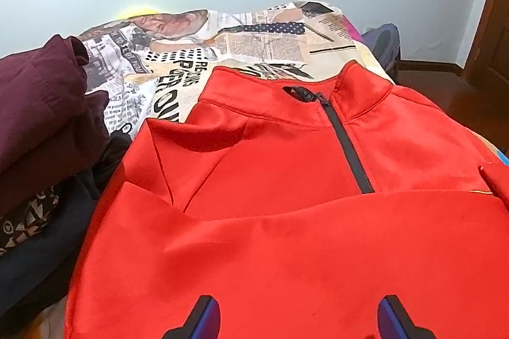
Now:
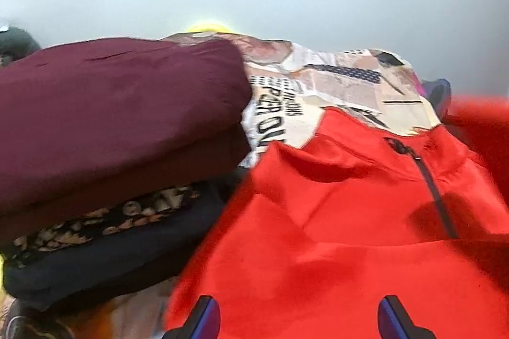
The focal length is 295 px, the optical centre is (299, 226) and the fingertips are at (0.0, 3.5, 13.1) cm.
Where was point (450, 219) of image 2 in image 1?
[363, 168]
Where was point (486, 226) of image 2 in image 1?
[414, 170]
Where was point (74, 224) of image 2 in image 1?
out of view
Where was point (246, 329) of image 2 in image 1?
[124, 329]
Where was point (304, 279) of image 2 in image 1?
[188, 265]
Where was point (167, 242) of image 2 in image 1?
[56, 251]
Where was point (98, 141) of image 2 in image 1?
out of view
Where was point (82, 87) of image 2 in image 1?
out of view
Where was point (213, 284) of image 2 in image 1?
[91, 286]
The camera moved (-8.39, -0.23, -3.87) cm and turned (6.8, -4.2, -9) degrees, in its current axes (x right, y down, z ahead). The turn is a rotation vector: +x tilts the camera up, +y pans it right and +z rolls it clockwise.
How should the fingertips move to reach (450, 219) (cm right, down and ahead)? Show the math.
In image 1: (363, 168)
Lens distortion: too large to triangulate
Estimated depth ~ 29.5 cm
Right of the camera ~ 16.6 cm
Down from the camera ~ -0.8 cm
Offset = (right, down, depth) - fingertips = (16.6, -0.8, 29.5) - (0.0, 3.5, 13.1) = (16.6, -4.3, 16.4) cm
Would closing now pinch that exact spot? no
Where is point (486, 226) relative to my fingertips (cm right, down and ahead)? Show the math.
In image 1: (414, 170)
Lens distortion: too large to triangulate
Estimated depth ~ 28.7 cm
Right of the camera ~ 21.3 cm
Down from the camera ~ -0.1 cm
Offset = (right, down, depth) - fingertips = (21.3, -0.1, 28.7) - (0.0, 3.5, 13.1) = (21.3, -3.6, 15.6) cm
Would closing now pinch that exact spot? no
